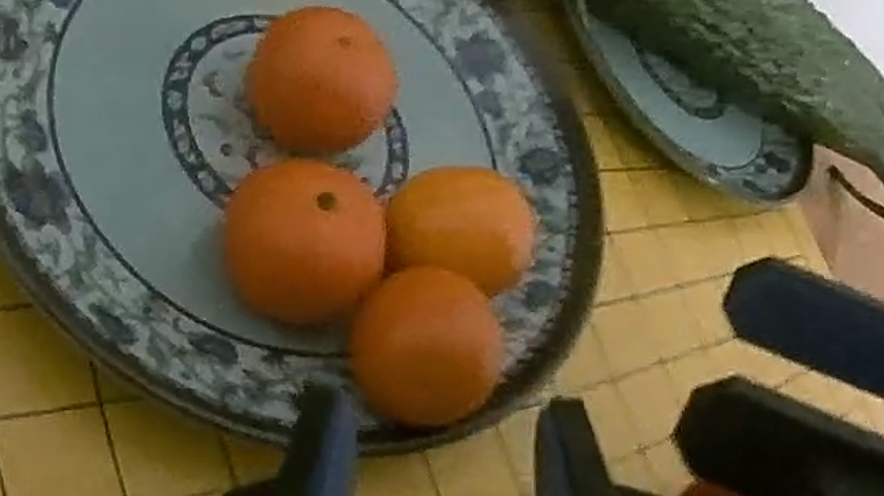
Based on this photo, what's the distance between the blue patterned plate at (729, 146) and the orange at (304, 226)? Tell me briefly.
Roughly 22 cm in a straight line.
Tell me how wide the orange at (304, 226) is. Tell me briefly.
It measures about 3 cm.
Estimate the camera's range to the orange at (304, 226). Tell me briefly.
It's roughly 16 cm from the lens.
